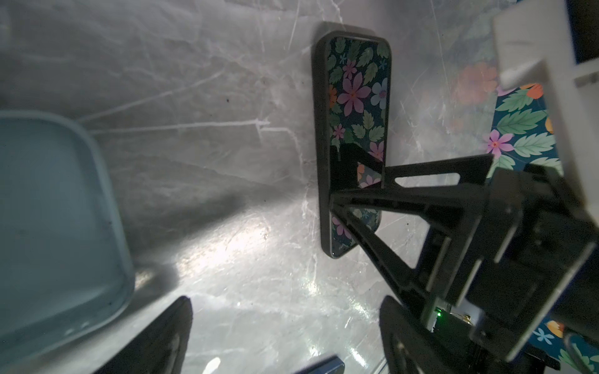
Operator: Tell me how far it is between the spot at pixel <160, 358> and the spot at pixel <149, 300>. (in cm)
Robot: 3.4 cm
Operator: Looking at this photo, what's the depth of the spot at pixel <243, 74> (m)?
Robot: 0.106 m
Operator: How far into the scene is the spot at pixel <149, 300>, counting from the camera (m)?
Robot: 0.099 m
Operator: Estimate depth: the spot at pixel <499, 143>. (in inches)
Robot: 19.7 in
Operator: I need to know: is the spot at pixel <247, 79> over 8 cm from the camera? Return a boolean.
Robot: True
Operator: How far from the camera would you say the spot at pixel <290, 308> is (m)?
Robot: 0.161 m
